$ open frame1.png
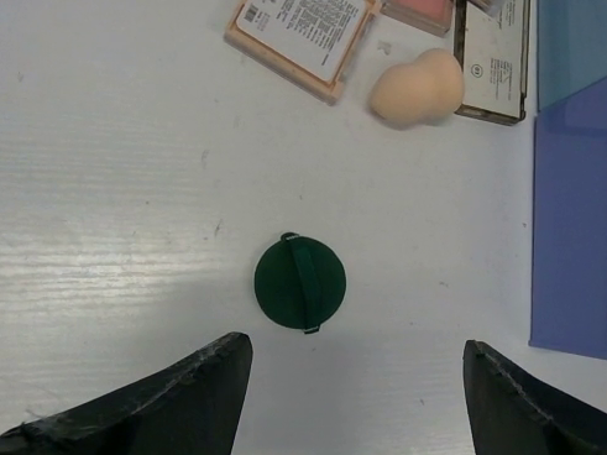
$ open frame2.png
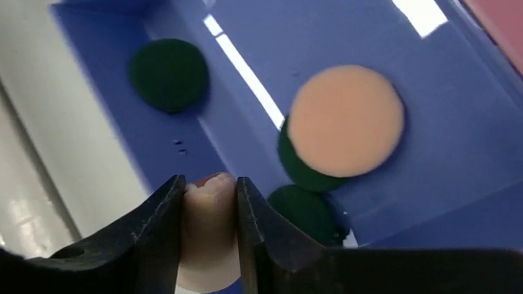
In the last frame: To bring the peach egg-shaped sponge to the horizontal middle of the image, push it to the left.
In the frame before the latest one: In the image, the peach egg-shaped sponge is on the right.
